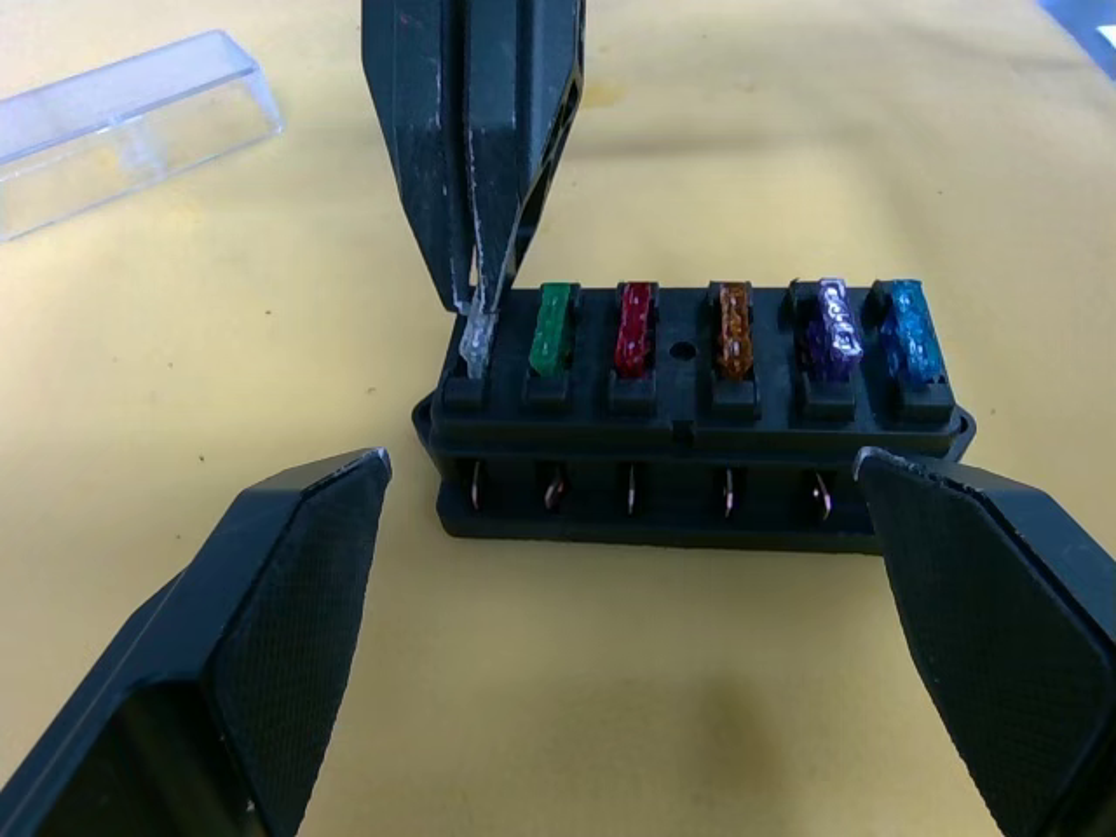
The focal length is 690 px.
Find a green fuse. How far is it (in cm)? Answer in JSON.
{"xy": [551, 340], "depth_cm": 12.4}
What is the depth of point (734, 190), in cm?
19.5
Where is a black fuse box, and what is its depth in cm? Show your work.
Location: (672, 457)
Edge pixels: (414, 417), (970, 417)
Size in pixels = 970 − 414 = 556 px
Actual size ≈ 10.6 cm
Depth = focal length × actual size / size in pixels = 690 × 10.6 / 556 = 13.2 cm
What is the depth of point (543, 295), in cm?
13.2
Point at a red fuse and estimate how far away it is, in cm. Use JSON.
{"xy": [633, 339], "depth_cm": 12.4}
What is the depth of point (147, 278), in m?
0.189
